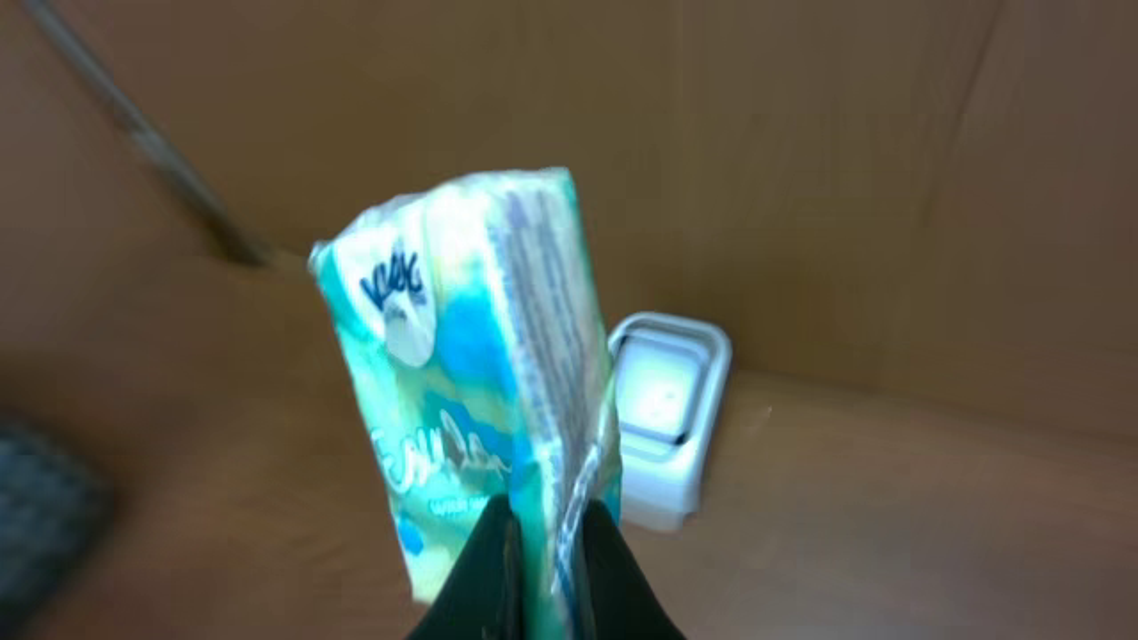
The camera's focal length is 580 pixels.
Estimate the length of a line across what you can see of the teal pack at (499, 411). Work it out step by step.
Physical size ≈ 4.3 cm
Opposite edges: (373, 439), (611, 387)
Size in the image = √((611 − 373)² + (439 − 387)²) = 244 px
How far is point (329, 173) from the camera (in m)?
0.55
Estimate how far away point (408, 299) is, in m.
0.09
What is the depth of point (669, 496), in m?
0.40
